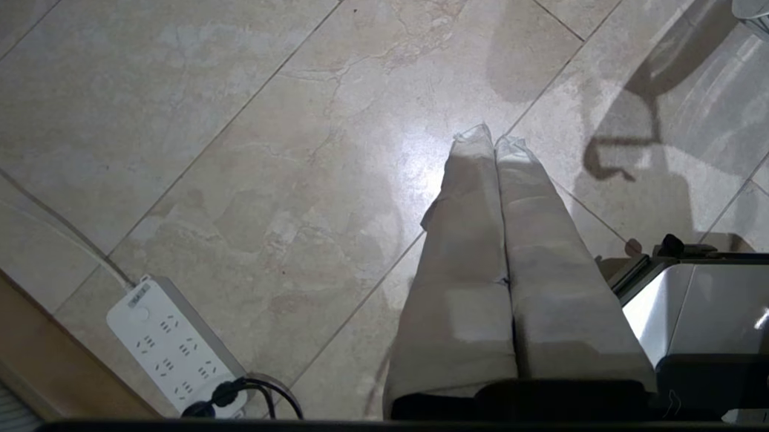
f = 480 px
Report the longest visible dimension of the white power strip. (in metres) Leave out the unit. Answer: 0.190
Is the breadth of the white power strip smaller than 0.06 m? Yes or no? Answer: No
